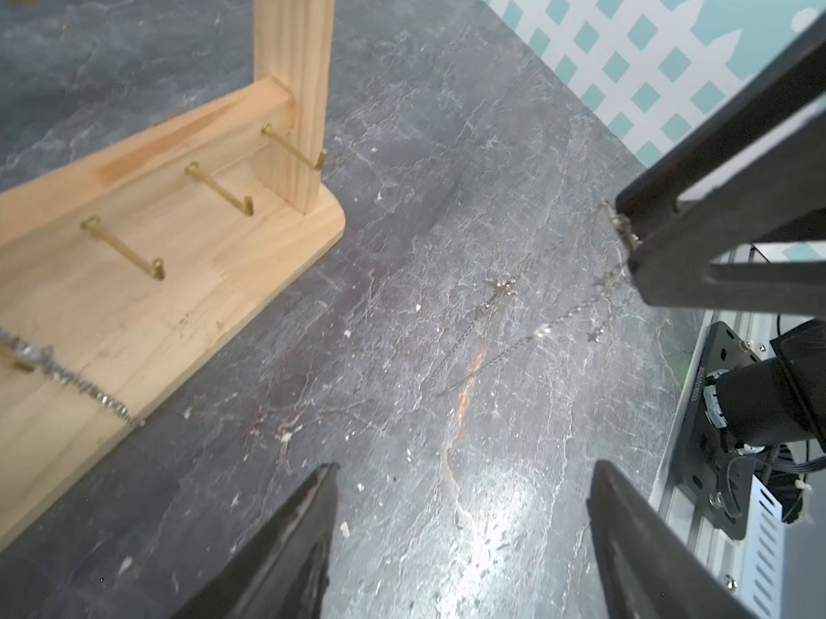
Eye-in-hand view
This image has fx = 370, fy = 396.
| the jewelry display stand at (x=119, y=243) above/below tool axis (wrist cam) | Up 0.040 m. |
| the jewelry display stand at (x=119, y=243) L-R distance from jaws | Left 0.125 m. |
| depth to the jewelry display stand at (x=119, y=243) | 0.132 m. |
